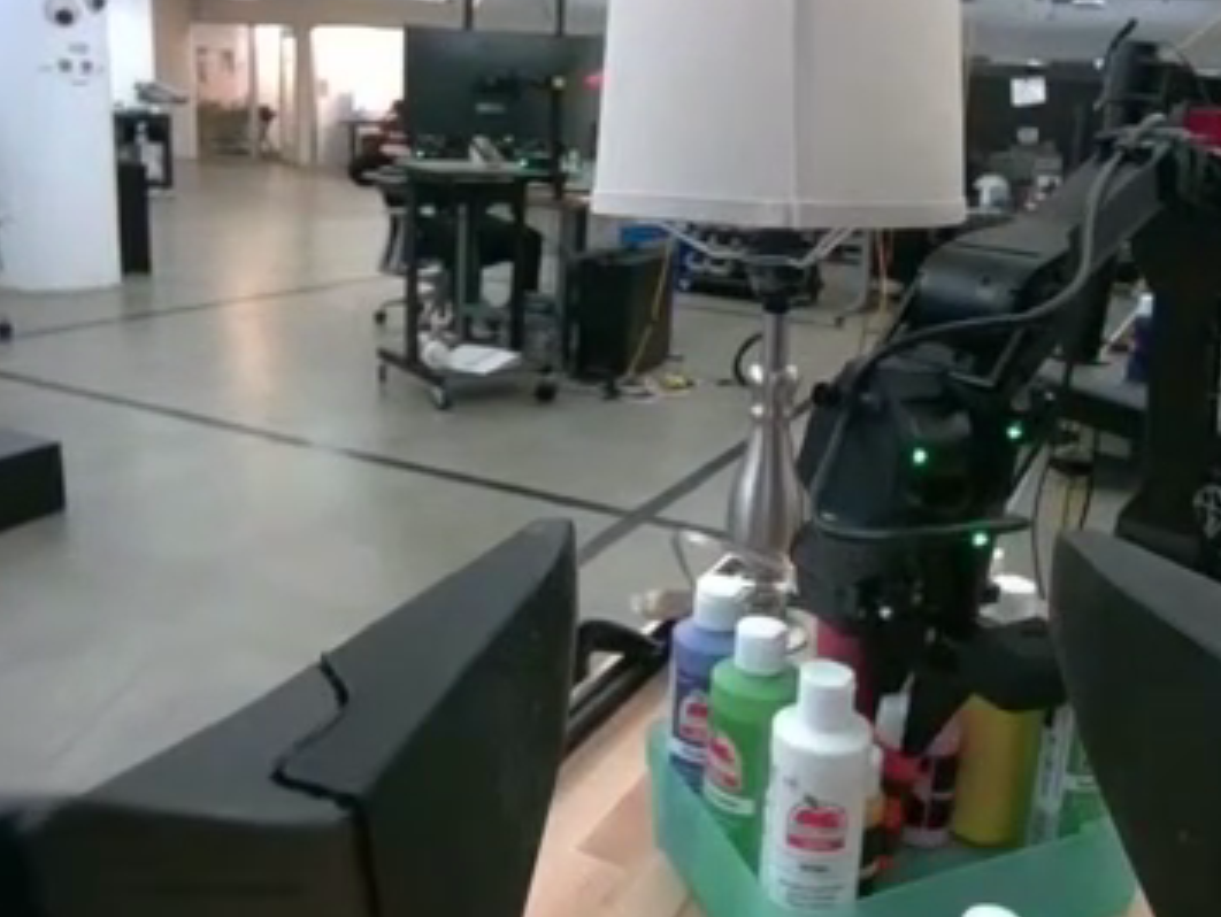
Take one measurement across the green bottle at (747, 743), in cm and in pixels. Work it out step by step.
Physical span ≈ 11.7 cm
Opposite edges: (738, 848), (760, 618)
Span in pixels = √((760 - 738)² + (848 - 618)²) = 231 px
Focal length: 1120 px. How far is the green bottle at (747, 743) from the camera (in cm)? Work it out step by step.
Depth = focal length × physical span / span in pixels = 1120 × 11.7 / 231 = 56.7 cm
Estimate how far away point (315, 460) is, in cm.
307.0
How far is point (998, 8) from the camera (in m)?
5.188
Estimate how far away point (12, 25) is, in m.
4.068
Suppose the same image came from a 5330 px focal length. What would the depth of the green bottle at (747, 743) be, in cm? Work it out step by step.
Depth = focal length × physical span / span in pixels = 5330 × 11.7 / 231 = 270.0 cm
